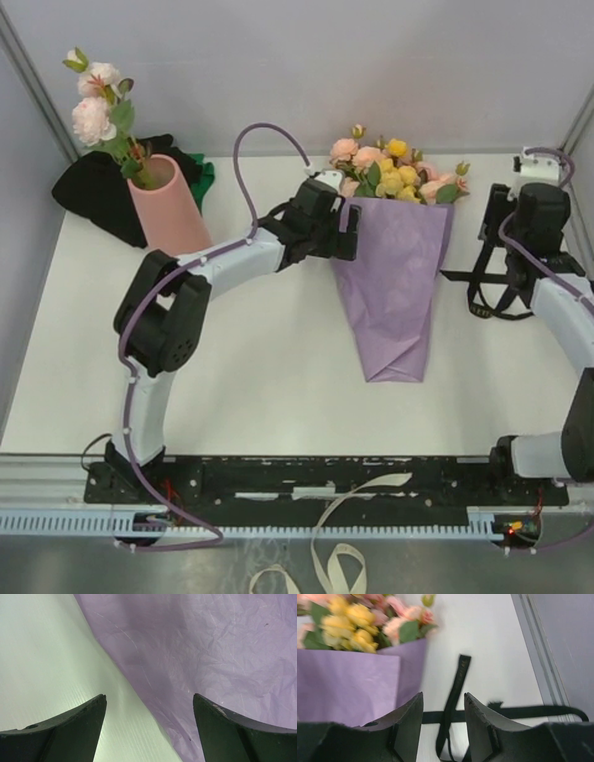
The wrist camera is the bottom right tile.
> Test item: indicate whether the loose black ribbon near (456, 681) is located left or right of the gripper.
With respect to the fingers, the loose black ribbon near (456, 681) is located on the right.
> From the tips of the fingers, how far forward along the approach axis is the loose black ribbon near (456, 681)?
The forward offset of the loose black ribbon near (456, 681) from the gripper's fingertips along the gripper's pointing direction is 0.113 m.
